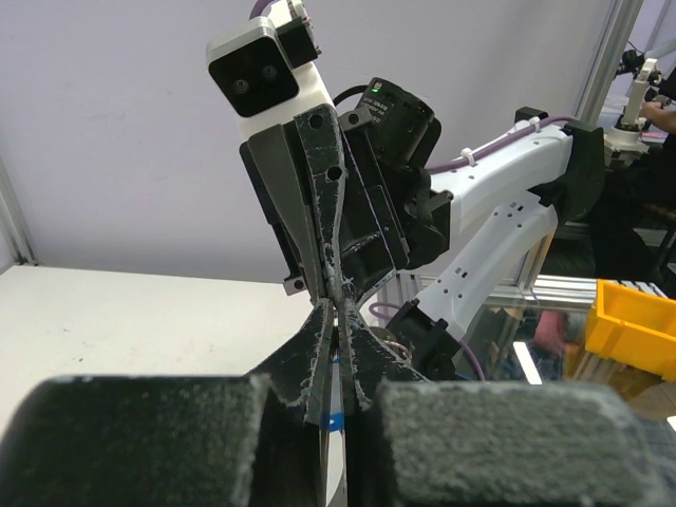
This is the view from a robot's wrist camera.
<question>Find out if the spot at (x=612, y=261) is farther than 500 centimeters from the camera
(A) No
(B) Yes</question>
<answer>A</answer>
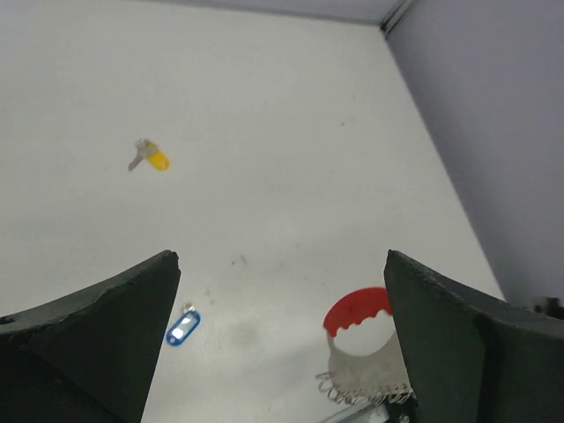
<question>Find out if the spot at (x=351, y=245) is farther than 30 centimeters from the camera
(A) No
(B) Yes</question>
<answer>B</answer>
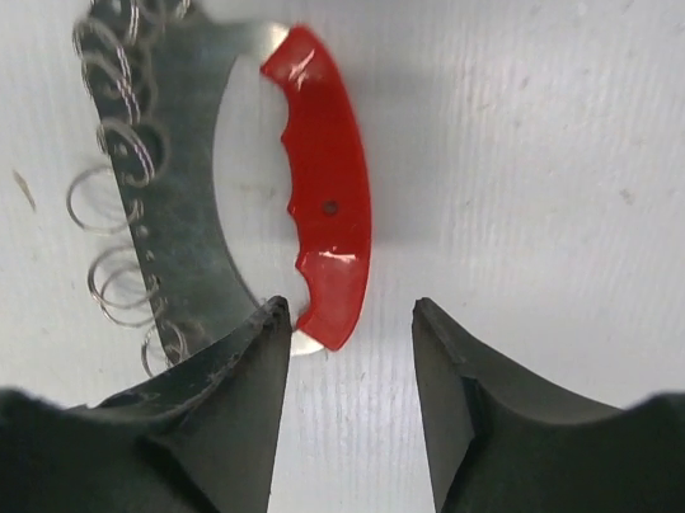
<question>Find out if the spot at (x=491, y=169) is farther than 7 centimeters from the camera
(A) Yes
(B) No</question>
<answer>A</answer>
